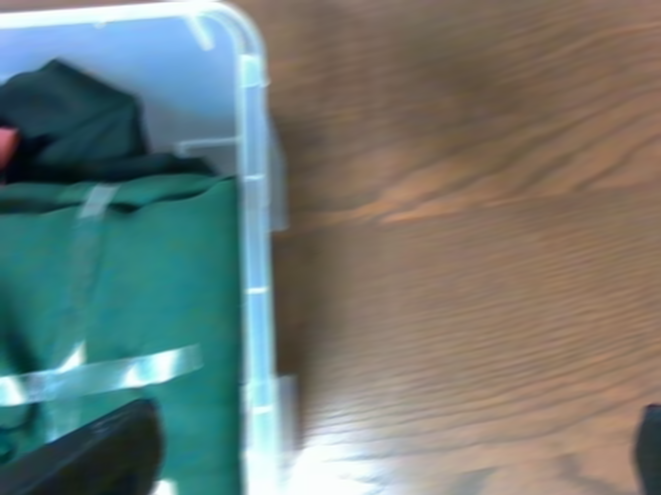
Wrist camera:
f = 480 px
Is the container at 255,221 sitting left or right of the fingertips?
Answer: left
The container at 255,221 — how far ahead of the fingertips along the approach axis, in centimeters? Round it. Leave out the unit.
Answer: 13
